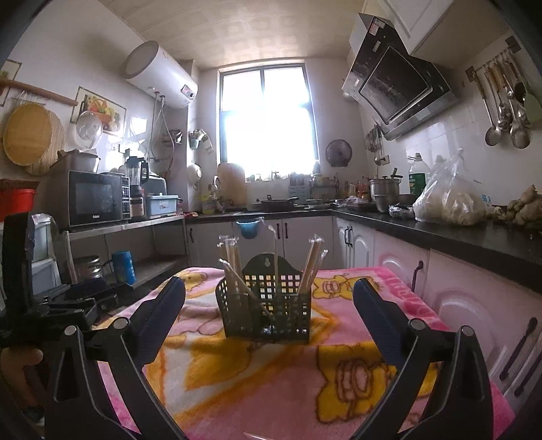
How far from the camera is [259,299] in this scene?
0.351 m

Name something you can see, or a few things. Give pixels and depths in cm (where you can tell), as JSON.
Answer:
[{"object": "microwave", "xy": [95, 200], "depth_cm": 77.0}, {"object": "dark green mesh utensil basket", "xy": [268, 311]}, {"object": "black worktop", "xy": [457, 237]}, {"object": "filled plastic bag", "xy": [447, 200], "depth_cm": 42.7}]

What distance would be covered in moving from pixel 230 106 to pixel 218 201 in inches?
49.67

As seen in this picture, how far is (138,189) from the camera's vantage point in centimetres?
114.7

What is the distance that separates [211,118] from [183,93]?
0.567m

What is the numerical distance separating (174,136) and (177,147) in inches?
5.31

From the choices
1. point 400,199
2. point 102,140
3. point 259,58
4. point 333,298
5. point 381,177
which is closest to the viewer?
point 333,298

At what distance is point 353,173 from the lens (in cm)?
204.6

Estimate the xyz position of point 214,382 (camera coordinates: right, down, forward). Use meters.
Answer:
(-0.084, 0.246, 0.241)

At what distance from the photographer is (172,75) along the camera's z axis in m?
1.345

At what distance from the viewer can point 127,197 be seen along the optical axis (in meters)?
1.028

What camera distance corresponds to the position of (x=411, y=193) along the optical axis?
1022 millimetres

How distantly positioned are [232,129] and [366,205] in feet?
6.081

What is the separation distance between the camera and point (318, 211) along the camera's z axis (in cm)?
162.2

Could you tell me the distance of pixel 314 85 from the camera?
2059mm

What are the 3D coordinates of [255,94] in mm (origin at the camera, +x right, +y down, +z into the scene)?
(-179, -1599, 2234)

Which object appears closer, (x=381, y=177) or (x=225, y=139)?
(x=381, y=177)

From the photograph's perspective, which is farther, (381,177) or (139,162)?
(381,177)
